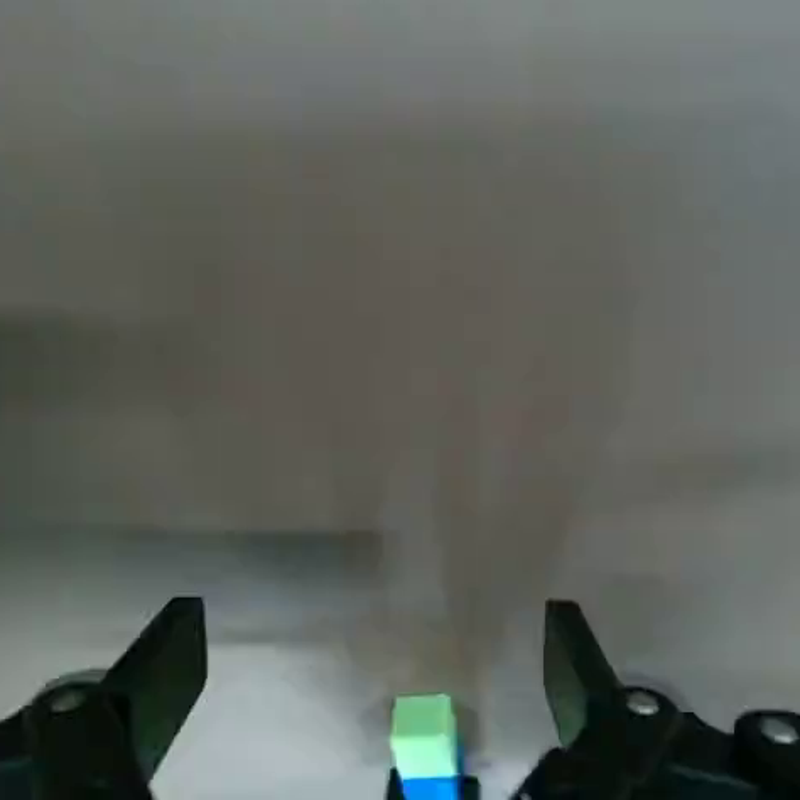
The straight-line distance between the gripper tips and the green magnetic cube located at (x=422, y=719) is two inches.
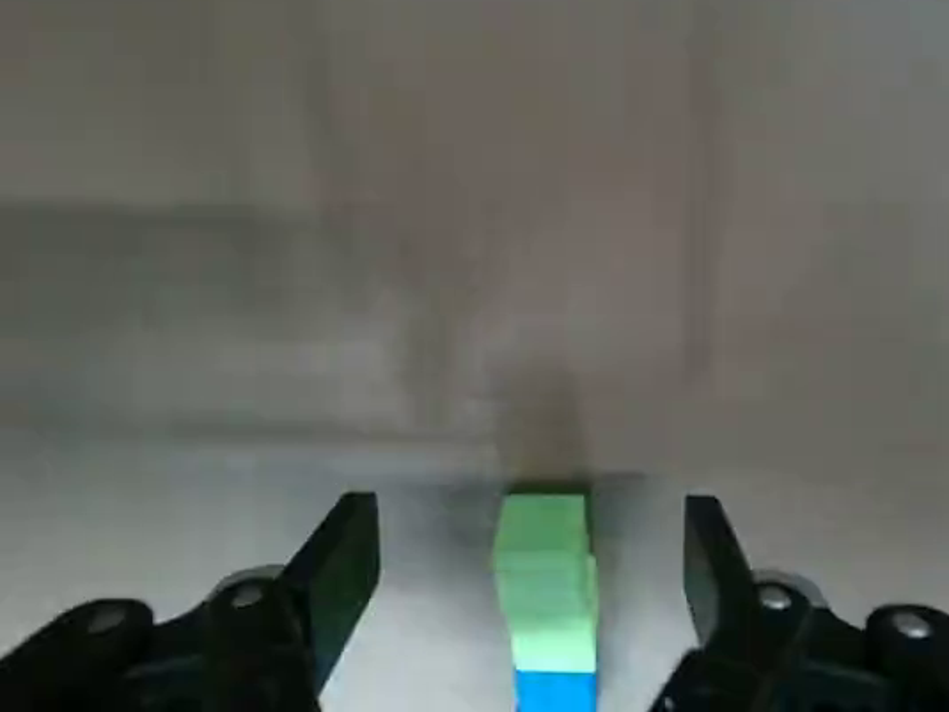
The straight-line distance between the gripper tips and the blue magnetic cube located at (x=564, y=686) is two inches.
